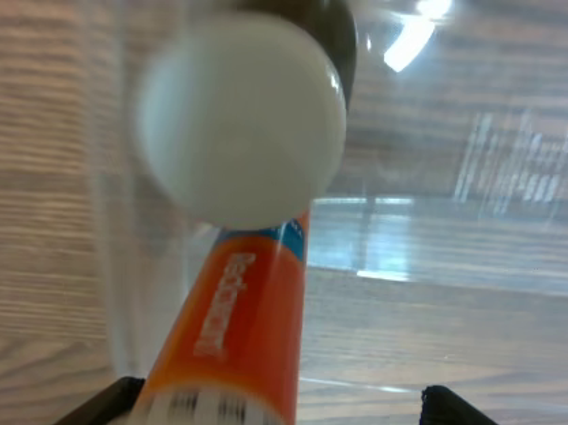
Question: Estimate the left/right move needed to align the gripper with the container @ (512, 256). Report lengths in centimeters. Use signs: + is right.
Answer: +10.0

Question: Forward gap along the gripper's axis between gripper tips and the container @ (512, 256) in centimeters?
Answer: 9.9

